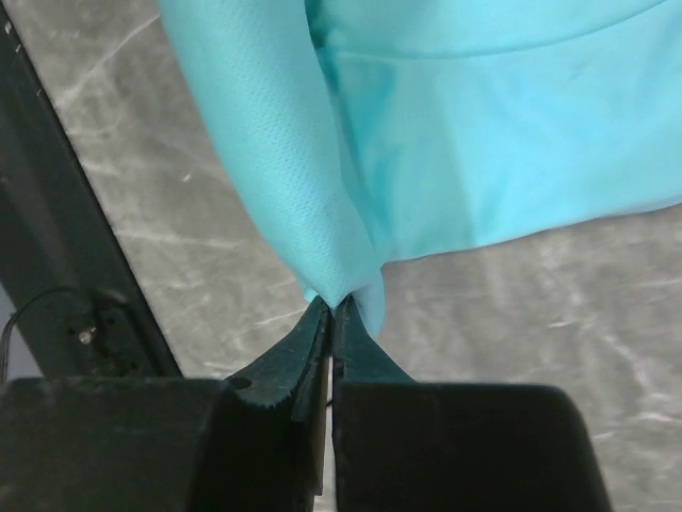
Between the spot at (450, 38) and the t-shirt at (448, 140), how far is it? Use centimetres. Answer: Around 5.1 cm.
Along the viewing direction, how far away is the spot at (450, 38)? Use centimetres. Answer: I'd estimate 21.5 cm.
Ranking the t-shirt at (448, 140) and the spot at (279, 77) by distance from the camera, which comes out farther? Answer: The t-shirt at (448, 140), I'd say.
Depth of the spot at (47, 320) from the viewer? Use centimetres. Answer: 33.7 cm or so.
